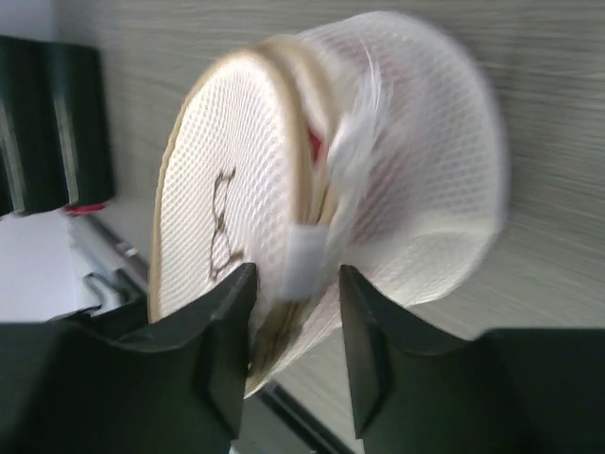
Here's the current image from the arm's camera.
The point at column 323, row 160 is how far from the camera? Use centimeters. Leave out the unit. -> 11.7
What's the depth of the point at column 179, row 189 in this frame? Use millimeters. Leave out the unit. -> 185
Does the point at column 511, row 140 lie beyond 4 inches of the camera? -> yes
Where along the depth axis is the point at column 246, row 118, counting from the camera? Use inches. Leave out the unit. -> 5.5
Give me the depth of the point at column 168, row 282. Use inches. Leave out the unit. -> 8.2
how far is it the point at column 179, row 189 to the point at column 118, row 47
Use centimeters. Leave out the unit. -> 32.1
